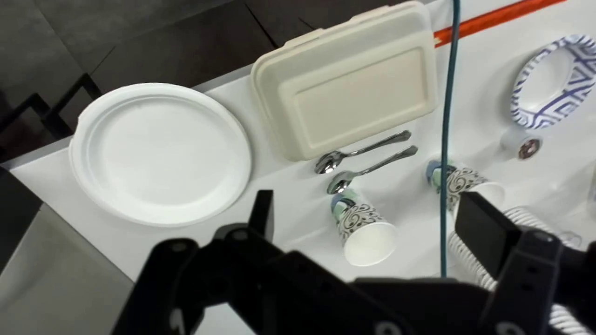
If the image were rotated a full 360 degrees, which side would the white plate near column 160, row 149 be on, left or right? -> left
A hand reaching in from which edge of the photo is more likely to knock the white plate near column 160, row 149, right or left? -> left
